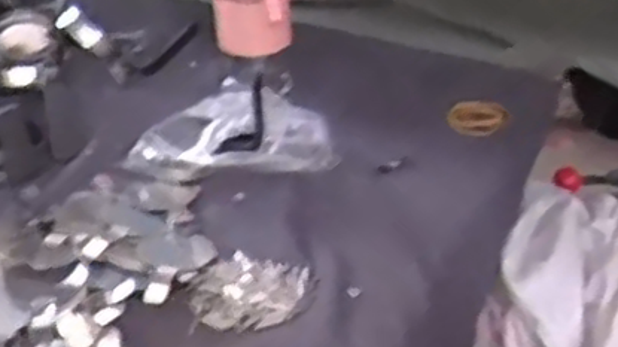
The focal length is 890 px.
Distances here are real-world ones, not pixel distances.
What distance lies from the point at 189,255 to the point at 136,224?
0.157 feet

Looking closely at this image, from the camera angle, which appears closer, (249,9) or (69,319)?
(69,319)

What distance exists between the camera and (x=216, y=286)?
637 mm

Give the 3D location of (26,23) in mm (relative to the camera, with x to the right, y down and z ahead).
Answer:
(-268, -143, 867)

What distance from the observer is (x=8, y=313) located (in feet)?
1.97

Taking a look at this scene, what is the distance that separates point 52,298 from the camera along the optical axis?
1.988 ft

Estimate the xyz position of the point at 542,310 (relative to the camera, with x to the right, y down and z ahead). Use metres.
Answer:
(0.205, 0.120, 0.767)

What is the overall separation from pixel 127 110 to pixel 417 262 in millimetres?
369

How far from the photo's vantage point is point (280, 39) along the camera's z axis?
790 millimetres

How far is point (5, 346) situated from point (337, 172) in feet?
0.93

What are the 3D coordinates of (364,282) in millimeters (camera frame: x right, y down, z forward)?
(40, 79, 644)

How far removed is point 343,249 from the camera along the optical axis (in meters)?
0.67

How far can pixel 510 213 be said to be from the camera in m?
0.81

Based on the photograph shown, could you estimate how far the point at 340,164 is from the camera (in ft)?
2.40

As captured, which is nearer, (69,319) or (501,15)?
(69,319)

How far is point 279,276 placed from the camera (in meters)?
0.64

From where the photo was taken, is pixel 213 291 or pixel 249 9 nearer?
pixel 213 291

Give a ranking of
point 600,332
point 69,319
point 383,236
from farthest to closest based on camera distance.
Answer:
point 600,332 > point 383,236 > point 69,319

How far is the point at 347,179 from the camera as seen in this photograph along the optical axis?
720 mm

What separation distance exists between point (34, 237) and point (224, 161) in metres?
0.15

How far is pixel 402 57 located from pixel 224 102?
7.52 inches

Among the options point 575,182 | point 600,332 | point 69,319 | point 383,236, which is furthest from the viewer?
point 575,182

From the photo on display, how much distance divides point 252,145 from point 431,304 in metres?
0.22
